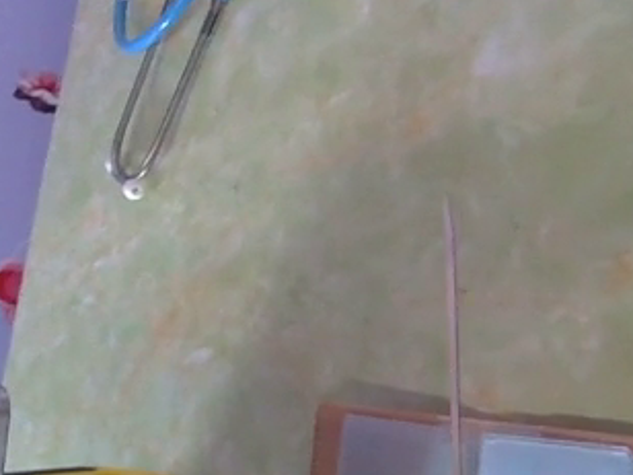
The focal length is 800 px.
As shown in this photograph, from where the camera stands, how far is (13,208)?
29.81 inches

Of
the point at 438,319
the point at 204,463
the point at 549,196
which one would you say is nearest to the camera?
the point at 549,196

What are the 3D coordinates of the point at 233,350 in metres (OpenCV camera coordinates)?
(-0.040, 0.056, 0.402)

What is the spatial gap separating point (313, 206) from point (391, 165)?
0.174 feet

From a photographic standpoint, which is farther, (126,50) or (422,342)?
(126,50)

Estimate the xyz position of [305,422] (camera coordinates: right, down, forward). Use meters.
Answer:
(-0.005, 0.079, 0.343)

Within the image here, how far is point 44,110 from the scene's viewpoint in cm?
77.8

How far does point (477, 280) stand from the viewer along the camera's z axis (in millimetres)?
282

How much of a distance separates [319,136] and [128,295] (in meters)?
0.190

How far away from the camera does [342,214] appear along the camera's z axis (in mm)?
356

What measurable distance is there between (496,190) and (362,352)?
0.286 ft

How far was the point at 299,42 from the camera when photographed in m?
0.420

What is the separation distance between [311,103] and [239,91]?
7.4 centimetres

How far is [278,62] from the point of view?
43.1 cm

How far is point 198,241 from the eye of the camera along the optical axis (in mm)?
457

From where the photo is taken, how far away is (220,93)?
47.3 cm

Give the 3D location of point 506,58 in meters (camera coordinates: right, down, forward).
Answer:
(0.071, -0.066, 0.298)

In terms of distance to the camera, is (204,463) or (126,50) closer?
(204,463)

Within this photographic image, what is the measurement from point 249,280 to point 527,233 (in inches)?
6.79

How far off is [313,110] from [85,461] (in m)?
0.270

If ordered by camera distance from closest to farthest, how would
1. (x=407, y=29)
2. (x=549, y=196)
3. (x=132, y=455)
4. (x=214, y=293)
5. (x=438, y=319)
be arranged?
(x=549, y=196)
(x=438, y=319)
(x=407, y=29)
(x=214, y=293)
(x=132, y=455)

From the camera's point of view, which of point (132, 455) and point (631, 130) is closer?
point (631, 130)

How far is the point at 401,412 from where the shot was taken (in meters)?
0.296
